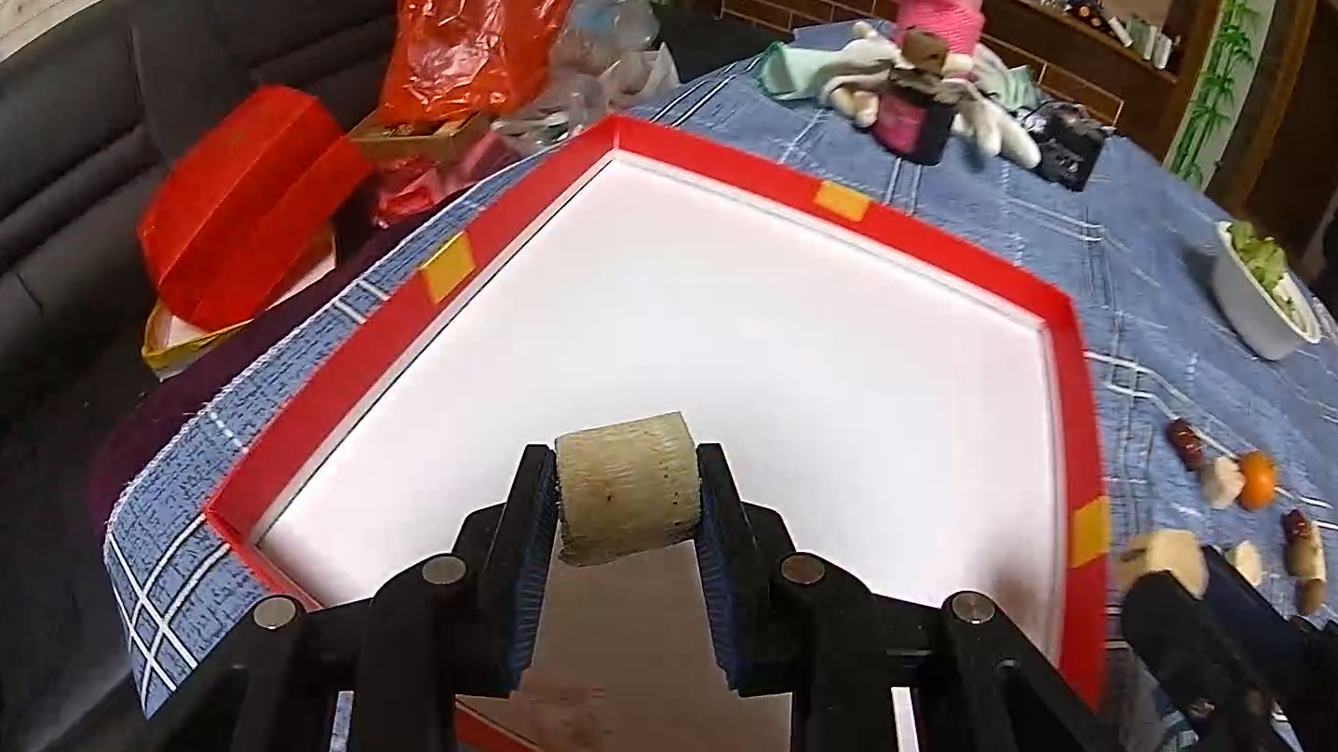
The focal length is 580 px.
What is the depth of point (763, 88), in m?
0.398
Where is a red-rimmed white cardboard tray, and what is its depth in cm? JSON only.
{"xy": [844, 203], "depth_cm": 26.0}
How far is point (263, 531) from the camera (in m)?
0.144
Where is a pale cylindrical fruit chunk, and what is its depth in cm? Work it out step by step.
Location: (626, 496)
Endpoints: (561, 503), (698, 476)
Size in pixels = sqrt((698 - 561)^2 + (503 - 476)^2) = 140 px
Physical size: about 2.6 cm
Distance = focal length * physical size / size in pixels = 580 * 2.6 / 140 = 10.8 cm
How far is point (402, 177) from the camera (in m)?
0.728
